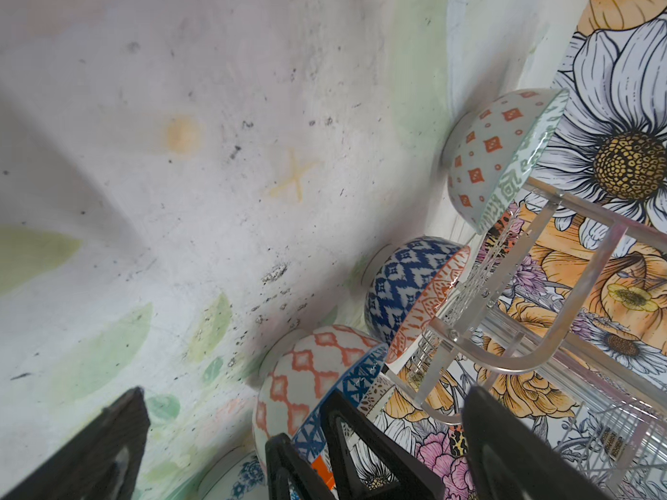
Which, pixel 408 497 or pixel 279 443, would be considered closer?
pixel 279 443

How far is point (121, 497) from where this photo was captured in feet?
0.267

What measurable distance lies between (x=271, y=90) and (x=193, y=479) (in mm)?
287

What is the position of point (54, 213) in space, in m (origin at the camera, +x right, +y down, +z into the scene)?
(-0.081, -0.010, 0.086)

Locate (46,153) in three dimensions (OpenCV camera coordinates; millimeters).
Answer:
(-76, -24, 77)

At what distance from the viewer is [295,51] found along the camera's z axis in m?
0.118

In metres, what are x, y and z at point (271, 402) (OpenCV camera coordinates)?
(-0.040, 0.088, 0.206)

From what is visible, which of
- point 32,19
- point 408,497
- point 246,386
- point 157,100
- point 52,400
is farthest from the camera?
point 246,386

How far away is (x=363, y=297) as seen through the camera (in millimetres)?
334

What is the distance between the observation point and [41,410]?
0.120 meters

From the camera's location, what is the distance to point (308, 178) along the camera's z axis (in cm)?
16.6

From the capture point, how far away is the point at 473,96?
268 mm

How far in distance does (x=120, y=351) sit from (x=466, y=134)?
10.24 inches

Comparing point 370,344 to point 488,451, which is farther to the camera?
point 370,344

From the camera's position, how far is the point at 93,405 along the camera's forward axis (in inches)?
5.45

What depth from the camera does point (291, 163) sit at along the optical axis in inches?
5.86

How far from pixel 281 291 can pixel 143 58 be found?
0.147m

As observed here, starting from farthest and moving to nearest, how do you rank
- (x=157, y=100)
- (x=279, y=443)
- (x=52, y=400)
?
(x=279, y=443)
(x=52, y=400)
(x=157, y=100)

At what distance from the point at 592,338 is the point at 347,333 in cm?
76.4

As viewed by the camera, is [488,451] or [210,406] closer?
[488,451]

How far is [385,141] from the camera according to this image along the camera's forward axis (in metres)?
0.203

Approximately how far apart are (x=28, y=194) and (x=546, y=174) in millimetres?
666

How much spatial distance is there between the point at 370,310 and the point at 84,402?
7.95 inches
